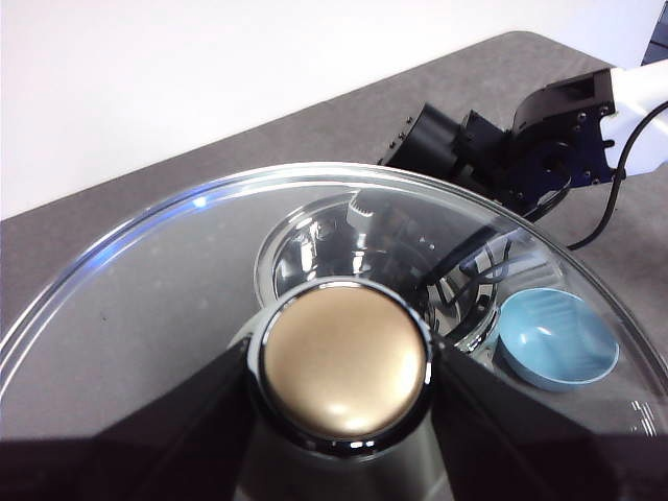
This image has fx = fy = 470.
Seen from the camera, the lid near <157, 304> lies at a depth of 7.1 inches.
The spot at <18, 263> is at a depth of 27.4 inches.
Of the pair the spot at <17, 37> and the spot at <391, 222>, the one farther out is the spot at <17, 37>.
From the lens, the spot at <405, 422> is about 3.7 inches away.
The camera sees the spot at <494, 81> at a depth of 37.5 inches.
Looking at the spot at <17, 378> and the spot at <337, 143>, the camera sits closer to the spot at <17, 378>.
